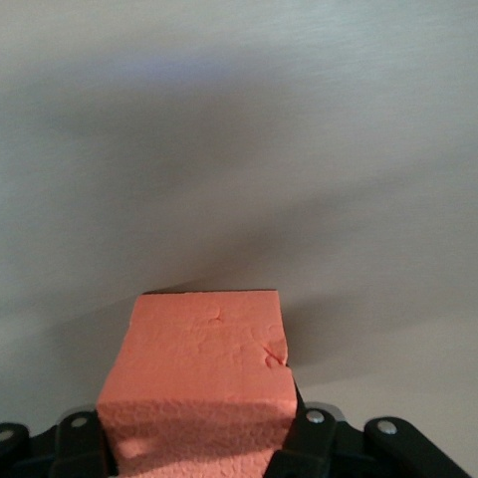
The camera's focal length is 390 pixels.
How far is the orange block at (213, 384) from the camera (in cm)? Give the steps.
Physical span ≈ 5.6 cm
Endpoints: (106, 384), (293, 384)
Apparent span = 293 - 106 = 187 px
Depth = focal length × physical span / apparent span = 390 × 5.6 / 187 = 11.7 cm
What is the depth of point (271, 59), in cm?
13.5
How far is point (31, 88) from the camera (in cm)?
13.9
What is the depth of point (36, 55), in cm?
13.5
